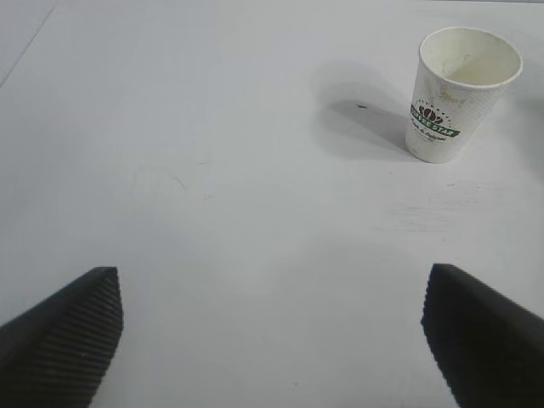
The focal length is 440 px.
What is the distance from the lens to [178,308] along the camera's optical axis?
0.38 m

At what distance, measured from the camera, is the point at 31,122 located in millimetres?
503

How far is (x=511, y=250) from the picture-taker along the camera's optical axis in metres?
0.41

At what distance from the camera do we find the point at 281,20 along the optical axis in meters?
0.61

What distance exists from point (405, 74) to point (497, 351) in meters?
0.50

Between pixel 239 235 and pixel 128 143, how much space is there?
6.76 inches

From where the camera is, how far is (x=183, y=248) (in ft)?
1.34

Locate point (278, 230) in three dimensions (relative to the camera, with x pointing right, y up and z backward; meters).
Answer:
(0.001, -0.037, -0.420)

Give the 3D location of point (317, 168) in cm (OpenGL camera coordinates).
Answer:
(4.2, 2.5, -46.3)

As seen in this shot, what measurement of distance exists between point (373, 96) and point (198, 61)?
0.739 ft

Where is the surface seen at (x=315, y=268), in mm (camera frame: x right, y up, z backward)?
(35, -69, -398)

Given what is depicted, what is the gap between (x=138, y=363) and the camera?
1.157 feet

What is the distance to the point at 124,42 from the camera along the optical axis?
585mm

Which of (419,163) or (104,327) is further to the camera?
(419,163)

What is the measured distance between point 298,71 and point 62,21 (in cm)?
33.9

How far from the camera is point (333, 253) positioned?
40.6 centimetres

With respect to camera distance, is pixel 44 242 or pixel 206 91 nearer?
pixel 44 242

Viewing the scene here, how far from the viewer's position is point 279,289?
1.268 ft

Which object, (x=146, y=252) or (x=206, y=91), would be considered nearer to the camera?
(x=146, y=252)

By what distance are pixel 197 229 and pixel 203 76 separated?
8.62 inches

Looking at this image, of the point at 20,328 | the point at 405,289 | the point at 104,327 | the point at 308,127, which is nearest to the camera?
the point at 20,328

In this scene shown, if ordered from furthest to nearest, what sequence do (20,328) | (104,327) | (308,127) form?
(308,127)
(104,327)
(20,328)

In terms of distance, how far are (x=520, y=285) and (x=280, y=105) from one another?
0.31m
